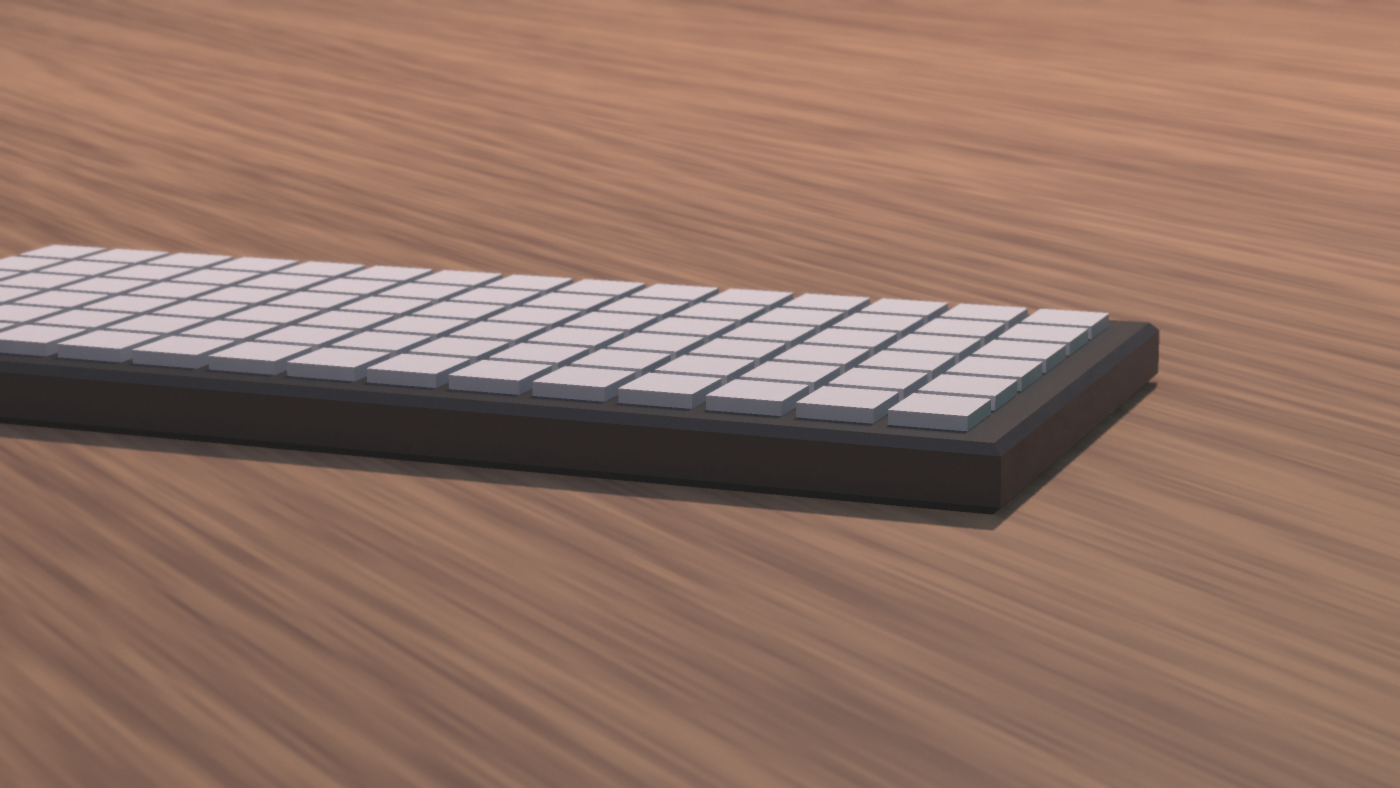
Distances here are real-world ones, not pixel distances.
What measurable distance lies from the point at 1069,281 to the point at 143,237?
0.282 metres

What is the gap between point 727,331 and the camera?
25.44 inches

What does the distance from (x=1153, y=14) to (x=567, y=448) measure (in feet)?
3.499

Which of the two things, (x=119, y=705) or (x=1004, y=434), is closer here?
(x=119, y=705)

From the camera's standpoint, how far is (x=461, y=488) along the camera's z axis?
573 millimetres

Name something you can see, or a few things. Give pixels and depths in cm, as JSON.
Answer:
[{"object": "keyboard", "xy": [564, 373], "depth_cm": 59.8}]

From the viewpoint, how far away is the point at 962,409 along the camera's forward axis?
0.562 metres

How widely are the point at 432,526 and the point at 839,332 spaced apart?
129mm

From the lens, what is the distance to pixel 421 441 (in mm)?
592

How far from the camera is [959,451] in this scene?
1.800ft

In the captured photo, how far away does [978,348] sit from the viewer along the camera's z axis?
62.9cm

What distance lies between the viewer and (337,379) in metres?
0.607

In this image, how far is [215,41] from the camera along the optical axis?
1476 millimetres

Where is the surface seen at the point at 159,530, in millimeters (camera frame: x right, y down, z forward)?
(-101, 26, 544)

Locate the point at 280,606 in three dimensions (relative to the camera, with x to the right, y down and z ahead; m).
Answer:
(-0.072, 0.036, 0.495)

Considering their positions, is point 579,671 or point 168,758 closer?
point 168,758

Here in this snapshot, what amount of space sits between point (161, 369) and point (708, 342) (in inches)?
4.65

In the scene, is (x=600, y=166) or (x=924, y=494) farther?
(x=600, y=166)
